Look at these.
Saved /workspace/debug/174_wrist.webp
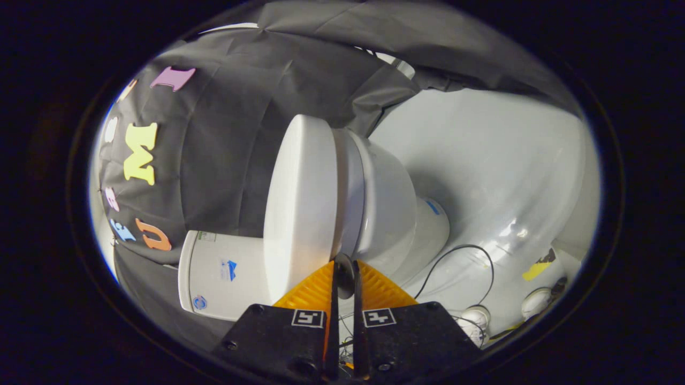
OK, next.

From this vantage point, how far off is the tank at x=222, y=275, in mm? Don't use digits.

Three hundred forty millimetres.

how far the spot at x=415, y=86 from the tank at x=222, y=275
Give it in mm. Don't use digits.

One thousand two hundred forty-eight millimetres.

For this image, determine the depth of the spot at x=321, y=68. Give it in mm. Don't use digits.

Six hundred seven millimetres.

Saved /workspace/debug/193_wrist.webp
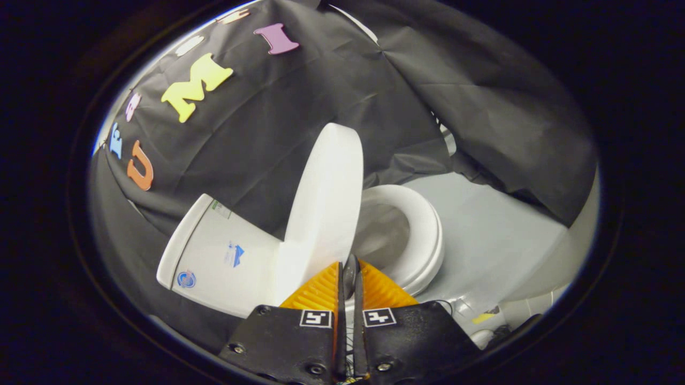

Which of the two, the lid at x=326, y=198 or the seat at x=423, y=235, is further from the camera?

The seat.

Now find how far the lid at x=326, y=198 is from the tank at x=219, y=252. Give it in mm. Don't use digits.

Four hundred five millimetres.

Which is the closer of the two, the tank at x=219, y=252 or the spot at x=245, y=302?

The spot at x=245, y=302.

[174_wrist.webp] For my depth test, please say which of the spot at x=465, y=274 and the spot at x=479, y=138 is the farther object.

The spot at x=479, y=138.

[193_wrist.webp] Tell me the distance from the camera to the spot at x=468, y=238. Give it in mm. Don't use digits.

Five hundred eighty-five millimetres.

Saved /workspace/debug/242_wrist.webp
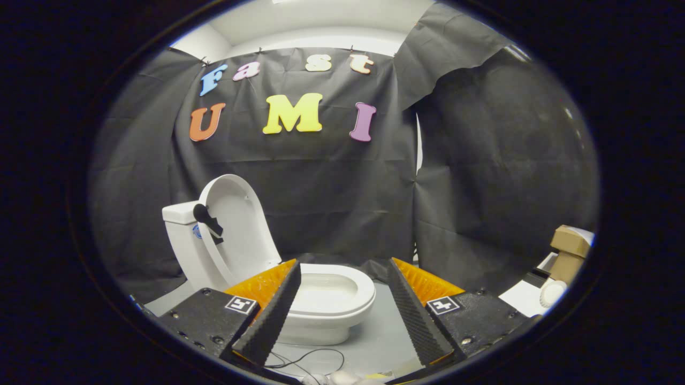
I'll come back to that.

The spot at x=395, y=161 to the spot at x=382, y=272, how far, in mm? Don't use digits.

Nine hundred twenty-one millimetres.

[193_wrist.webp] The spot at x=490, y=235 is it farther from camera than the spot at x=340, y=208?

Yes.

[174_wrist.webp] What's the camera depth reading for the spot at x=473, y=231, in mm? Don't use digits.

Three hundred eighty-five millimetres.

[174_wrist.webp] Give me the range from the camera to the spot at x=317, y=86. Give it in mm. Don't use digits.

Six hundred ninety-six millimetres.

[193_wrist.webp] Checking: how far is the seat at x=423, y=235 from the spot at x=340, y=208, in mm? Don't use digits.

Two hundred fifty-five millimetres.

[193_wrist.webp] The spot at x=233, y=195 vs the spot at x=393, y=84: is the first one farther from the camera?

Yes.

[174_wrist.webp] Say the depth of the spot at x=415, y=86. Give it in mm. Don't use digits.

Six hundred ninety-seven millimetres.

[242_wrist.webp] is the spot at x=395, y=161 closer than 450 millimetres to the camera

No.

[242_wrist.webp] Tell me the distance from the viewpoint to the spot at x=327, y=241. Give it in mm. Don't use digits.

One thousand two hundred eight millimetres.

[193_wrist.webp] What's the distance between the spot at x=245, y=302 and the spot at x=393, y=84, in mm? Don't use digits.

One thousand one hundred fifty-seven millimetres.

